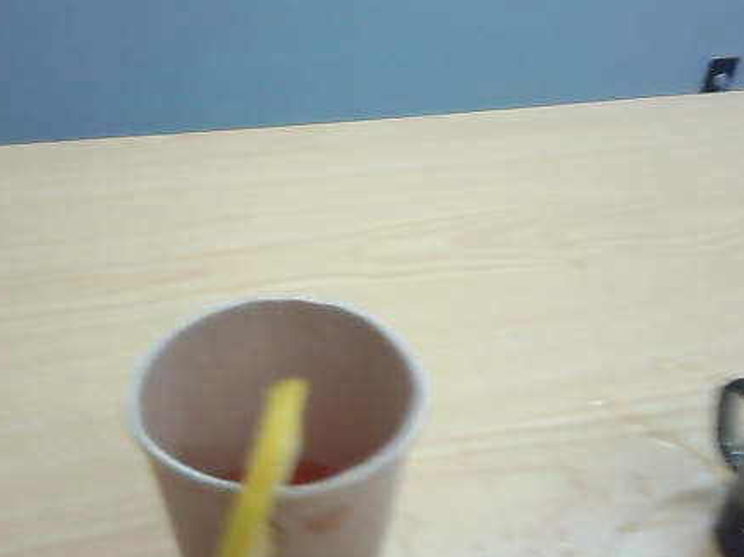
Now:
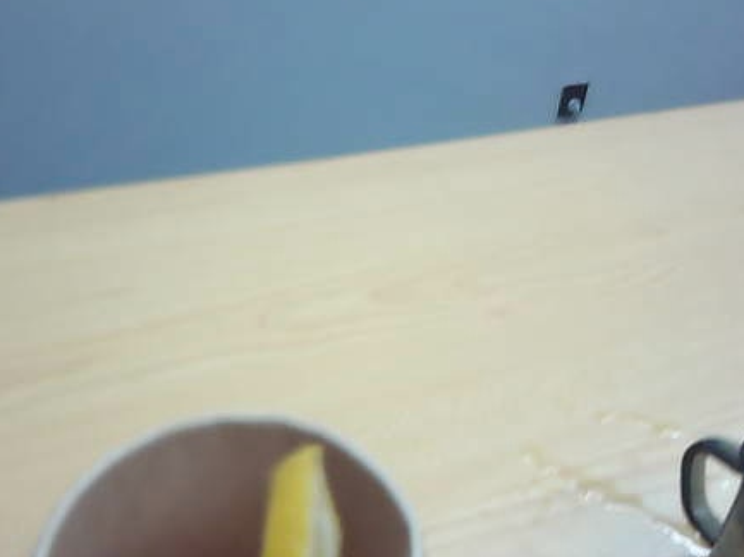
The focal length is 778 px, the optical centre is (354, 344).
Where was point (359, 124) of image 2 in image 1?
[487, 89]
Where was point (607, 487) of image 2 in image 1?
[650, 422]
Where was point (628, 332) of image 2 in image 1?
[703, 291]
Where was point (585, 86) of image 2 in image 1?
[734, 60]
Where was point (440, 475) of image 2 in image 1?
[495, 395]
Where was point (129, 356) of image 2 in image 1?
[236, 272]
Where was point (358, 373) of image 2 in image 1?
[434, 304]
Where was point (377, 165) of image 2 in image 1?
[483, 122]
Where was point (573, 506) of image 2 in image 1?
[614, 433]
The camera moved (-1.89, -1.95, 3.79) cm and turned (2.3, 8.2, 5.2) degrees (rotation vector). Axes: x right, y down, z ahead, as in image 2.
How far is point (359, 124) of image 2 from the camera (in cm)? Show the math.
In image 1: (487, 89)
Lens distortion: small
With the camera's turn undone = (487, 89) rotated by (-2.3, -8.2, -5.2) degrees = (352, 120)
Parallax in x = 352 − 359 = -7 px, too small to triangulate
Estimated depth ≈ 184.7 cm
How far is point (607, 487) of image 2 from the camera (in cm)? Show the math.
In image 1: (650, 422)
Lens distortion: small
With the camera's turn undone = (650, 422) rotated by (-2.3, -8.2, -5.2) degrees = (536, 428)
Parallax in x = 536 − 607 = -71 px
Pixels from centre = 536 − 354 = 182 px
Depth = (focal length × move right − pixels from centre × move ahead) ÷ parallax = (778 × (-1.89) − 182 × 3.79) ÷ (-71) = (-1470.42 − 689.78) ÷ (-71) = -2160.2 ÷ (-71) = 30.4 cm
